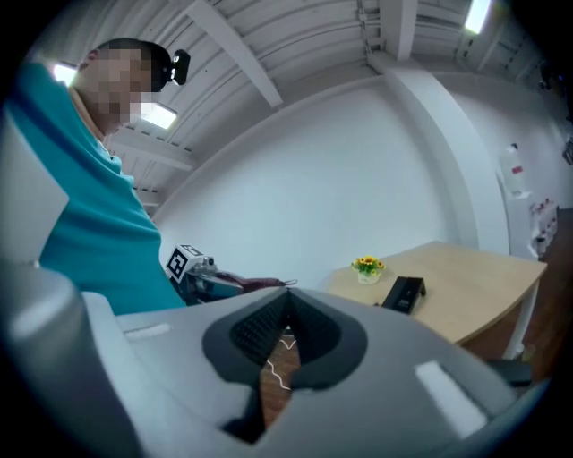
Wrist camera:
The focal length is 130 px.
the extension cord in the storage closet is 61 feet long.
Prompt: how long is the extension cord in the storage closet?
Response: 61 feet

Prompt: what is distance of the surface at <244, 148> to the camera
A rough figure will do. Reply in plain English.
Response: Roughly 1.6 m.

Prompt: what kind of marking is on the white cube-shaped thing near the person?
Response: a black and white square marker pattern

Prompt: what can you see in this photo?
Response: there's a person in a teal shirt, a wooden-topped table with a pot of yellow flowers and a black object on it, a gripper up front, and a white wall behind.

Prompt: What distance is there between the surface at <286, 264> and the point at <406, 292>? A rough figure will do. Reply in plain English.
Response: It comes to 1.1 m.

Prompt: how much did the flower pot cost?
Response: i can't tell what it cost just from the photo.

